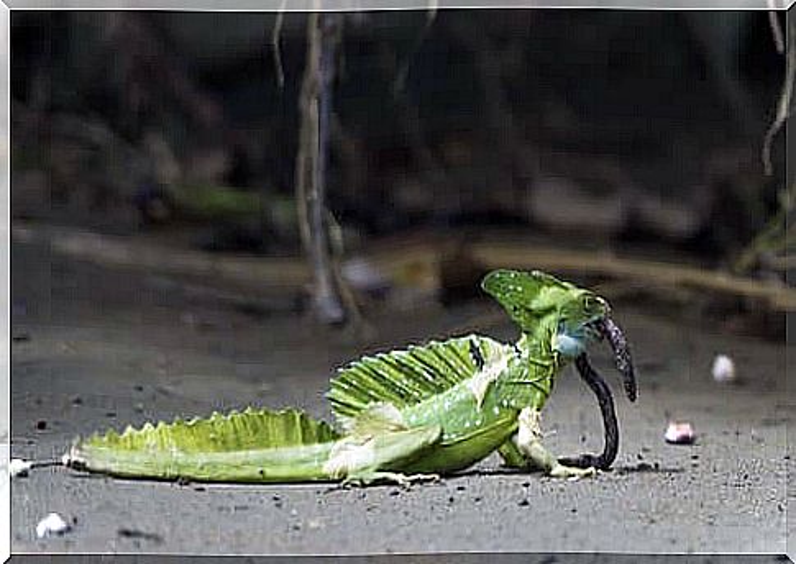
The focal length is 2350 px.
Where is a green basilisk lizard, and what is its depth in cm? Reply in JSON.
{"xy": [402, 409], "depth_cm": 187.0}
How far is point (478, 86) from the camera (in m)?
3.253
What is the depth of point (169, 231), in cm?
308.8
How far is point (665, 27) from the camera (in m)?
3.369
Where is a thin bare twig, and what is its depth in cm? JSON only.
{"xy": [780, 105], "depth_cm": 229.4}
